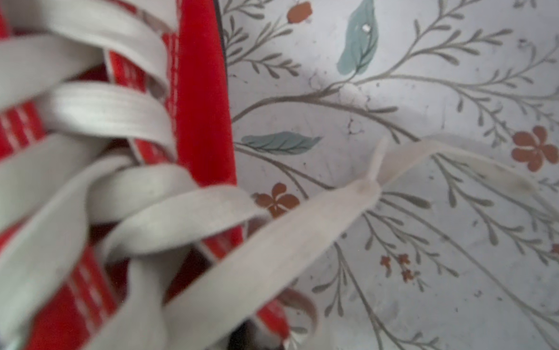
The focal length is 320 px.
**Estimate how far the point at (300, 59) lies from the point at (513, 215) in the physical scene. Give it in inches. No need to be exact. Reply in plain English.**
The 3D distance between the point at (513, 215) and the point at (300, 59) comes to 4in.

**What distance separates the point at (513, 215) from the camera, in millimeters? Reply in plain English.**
The depth of the point at (513, 215) is 119mm.

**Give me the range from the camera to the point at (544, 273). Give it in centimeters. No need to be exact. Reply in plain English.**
The estimated depth of the point at (544, 273) from the camera is 12cm.

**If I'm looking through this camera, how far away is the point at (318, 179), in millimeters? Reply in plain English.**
Seen from the camera, the point at (318, 179) lies at a depth of 121mm.

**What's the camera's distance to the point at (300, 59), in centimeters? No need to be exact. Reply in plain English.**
From where the picture was taken, the point at (300, 59) is about 12cm away.

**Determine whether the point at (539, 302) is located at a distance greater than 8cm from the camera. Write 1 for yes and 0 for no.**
1

